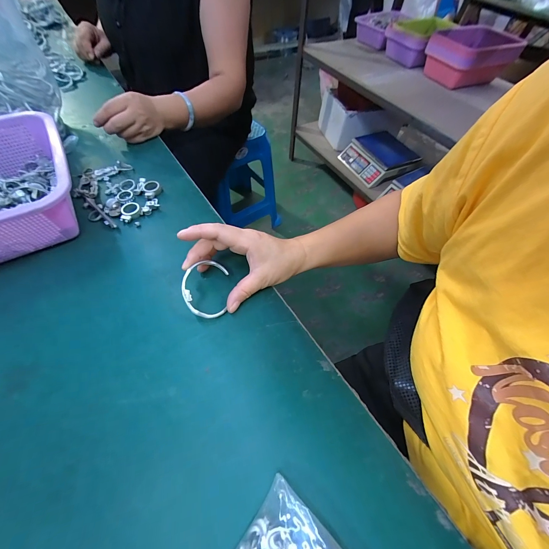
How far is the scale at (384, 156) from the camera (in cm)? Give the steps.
Edge pixels: (356, 137), (397, 176)
Actual size ~ 28.1 cm
Size in the image = sqrt((397 - 356)**2 + (176 - 137)**2) = 57 px
Focal length ~ 250 px
Depth = focal length * actual size / size in the image = 250 * 28.1 / 57 = 123.2 cm
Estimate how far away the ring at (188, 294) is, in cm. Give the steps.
Edge pixels: (207, 259), (207, 319)
Actual size ~ 6.8 cm
Size in the image = 319 - 259 = 60 px
Depth = focal length * actual size / size in the image = 250 * 6.8 / 60 = 28.3 cm
